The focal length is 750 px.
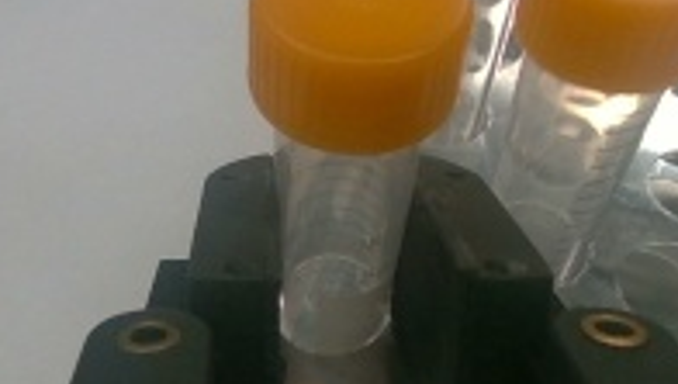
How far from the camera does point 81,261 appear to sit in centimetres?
20.8

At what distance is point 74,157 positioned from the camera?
0.770 ft

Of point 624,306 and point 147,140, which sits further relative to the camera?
point 147,140

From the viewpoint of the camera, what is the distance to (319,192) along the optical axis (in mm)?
78

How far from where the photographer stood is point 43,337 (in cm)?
19.1

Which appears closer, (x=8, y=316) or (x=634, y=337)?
(x=634, y=337)

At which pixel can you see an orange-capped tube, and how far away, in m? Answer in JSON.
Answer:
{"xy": [354, 140], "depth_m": 0.067}

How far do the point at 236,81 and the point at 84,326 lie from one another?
105 mm

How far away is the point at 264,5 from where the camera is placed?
0.064 metres

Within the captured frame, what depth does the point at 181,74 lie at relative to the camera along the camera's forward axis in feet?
0.864

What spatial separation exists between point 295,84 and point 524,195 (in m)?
0.038

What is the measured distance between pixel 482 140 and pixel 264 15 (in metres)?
0.067

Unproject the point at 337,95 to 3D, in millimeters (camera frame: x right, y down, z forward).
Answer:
(0, -8, 63)

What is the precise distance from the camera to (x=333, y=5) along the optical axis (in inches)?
2.49

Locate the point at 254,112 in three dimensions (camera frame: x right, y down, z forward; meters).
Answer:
(-0.029, -0.026, 0.251)

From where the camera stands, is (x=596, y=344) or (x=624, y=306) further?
(x=624, y=306)

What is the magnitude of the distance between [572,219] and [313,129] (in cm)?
4.0

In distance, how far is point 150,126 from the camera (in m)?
0.245
